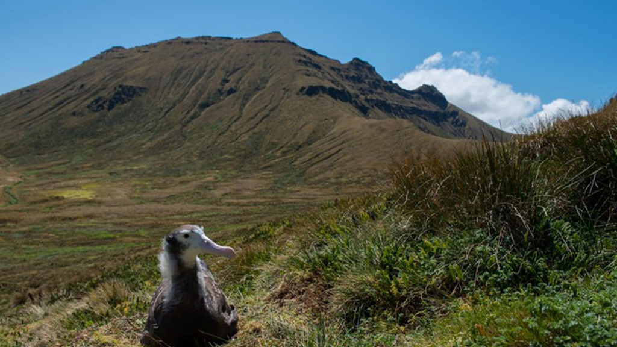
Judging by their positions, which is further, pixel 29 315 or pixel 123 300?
pixel 29 315

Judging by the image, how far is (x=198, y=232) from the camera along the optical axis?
4738 millimetres

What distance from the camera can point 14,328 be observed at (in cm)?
786

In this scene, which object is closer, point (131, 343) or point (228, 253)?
point (228, 253)

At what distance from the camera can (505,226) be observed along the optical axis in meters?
5.19

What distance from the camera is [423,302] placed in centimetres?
472

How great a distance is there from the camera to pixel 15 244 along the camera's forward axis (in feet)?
176

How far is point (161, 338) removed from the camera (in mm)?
4805

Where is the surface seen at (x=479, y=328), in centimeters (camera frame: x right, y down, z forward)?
(138, 124, 344)

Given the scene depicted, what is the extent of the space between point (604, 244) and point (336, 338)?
3.16 meters

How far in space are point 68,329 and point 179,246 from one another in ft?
11.4

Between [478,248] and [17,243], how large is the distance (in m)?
63.7

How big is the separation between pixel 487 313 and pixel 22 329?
794 centimetres

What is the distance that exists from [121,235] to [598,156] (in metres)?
63.1

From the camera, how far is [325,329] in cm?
434

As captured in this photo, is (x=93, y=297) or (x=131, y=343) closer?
(x=131, y=343)

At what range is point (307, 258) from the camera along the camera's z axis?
22.2 feet

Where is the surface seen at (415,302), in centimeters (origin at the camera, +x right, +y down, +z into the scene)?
(124, 150, 497)

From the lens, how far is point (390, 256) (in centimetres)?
559

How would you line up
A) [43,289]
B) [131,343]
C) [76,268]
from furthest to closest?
[76,268] → [43,289] → [131,343]

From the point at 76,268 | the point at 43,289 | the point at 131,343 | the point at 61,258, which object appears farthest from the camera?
the point at 61,258

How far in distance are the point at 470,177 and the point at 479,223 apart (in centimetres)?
73

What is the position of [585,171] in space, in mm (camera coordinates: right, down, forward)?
(3690, -20, 5699)
